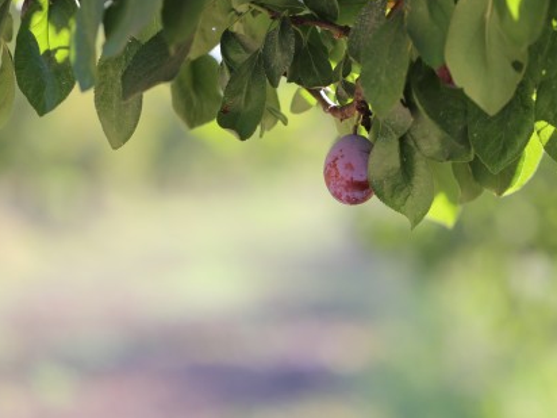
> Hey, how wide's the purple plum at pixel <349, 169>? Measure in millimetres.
28 millimetres
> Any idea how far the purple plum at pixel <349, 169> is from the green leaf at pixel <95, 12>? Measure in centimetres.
32.3 centimetres
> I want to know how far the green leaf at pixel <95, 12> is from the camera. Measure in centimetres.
93.6 centimetres
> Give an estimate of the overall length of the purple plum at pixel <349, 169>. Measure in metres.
0.046 metres
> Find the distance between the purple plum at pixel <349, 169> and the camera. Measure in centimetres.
122.3 centimetres
